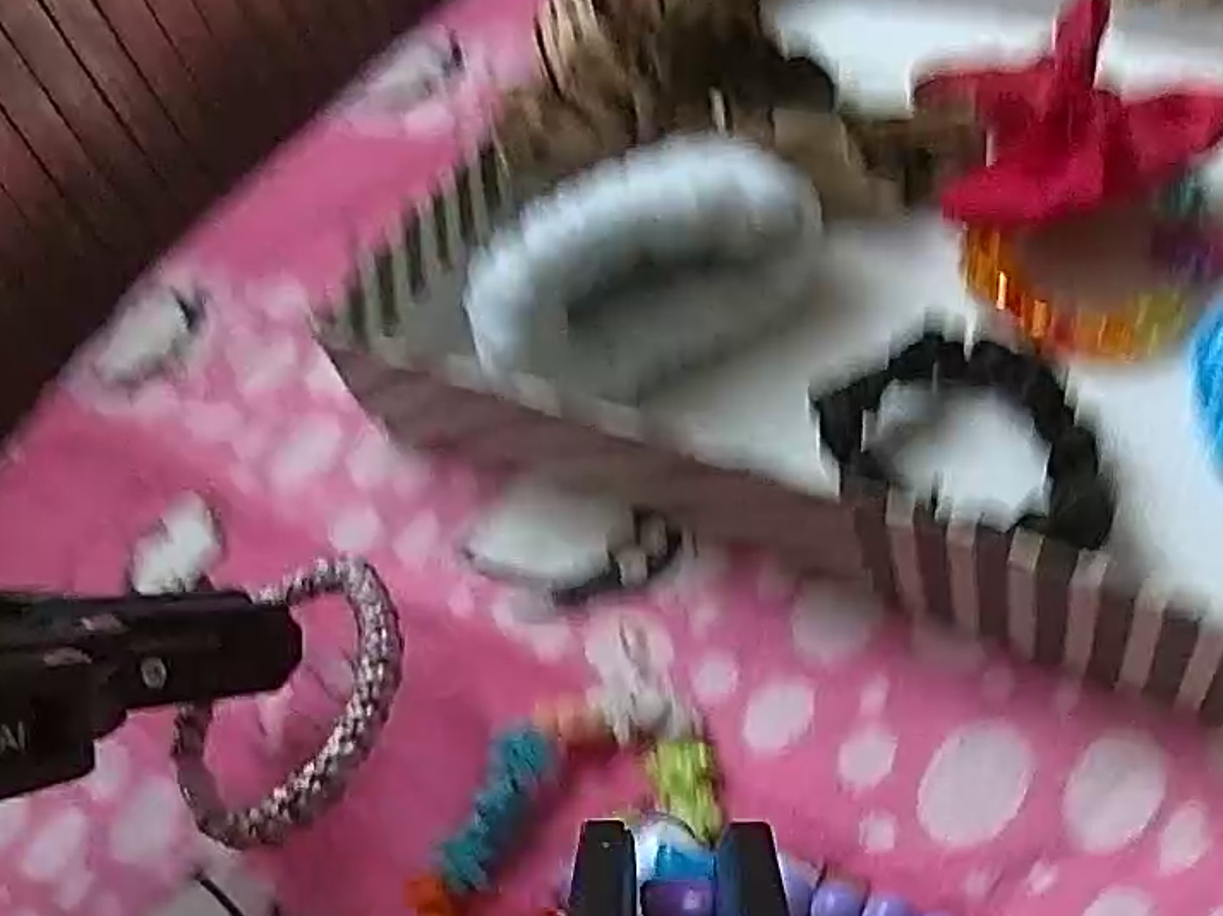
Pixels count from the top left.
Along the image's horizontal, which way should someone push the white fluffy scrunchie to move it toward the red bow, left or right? Right
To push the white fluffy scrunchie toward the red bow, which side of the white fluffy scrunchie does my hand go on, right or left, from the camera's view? Left
